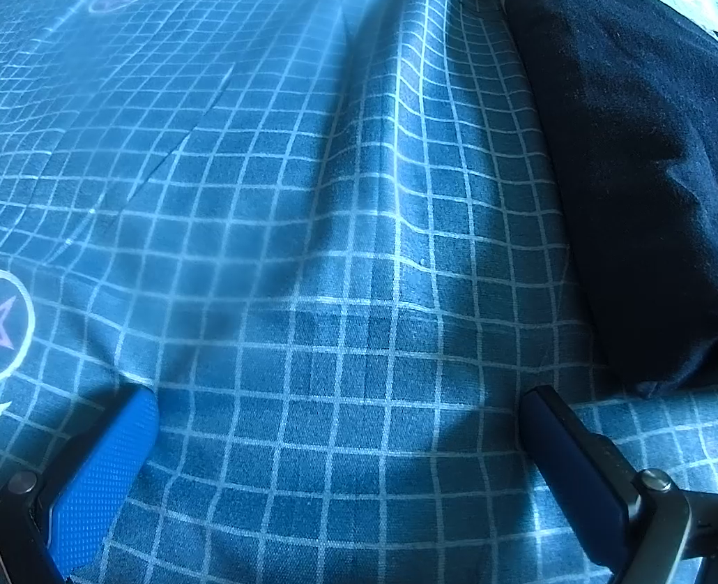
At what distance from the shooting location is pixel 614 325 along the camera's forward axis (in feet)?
0.37

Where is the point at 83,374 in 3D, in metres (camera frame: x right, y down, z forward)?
(-0.080, 0.025, 0.105)

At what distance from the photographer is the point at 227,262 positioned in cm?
12.6

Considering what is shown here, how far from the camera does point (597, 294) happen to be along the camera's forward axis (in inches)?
4.67

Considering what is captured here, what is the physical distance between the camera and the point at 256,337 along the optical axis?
0.12 metres

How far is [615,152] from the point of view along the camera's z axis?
0.12 m

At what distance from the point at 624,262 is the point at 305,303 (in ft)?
0.32

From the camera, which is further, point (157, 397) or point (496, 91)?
point (496, 91)

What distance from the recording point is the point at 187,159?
140 millimetres

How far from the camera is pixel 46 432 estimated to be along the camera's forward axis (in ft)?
0.31

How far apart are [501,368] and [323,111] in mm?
111

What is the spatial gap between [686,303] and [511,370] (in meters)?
0.06

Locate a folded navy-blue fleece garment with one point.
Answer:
(693, 193)

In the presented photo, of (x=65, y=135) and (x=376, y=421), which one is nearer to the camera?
(x=376, y=421)

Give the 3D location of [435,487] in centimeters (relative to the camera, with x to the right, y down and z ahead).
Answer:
(2.0, 4.9, 9.9)

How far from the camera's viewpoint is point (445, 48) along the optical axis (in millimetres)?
177

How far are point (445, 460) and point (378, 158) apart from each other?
94 millimetres
